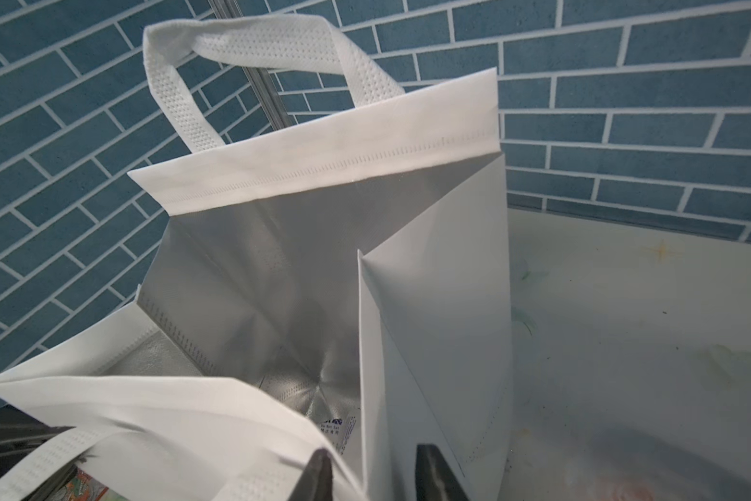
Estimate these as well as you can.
Along where the gripper points, the separation between its tips and the strap at [66, 447] is 2 inches.
With the gripper as reference, the strap at [66, 447] sits to the left.
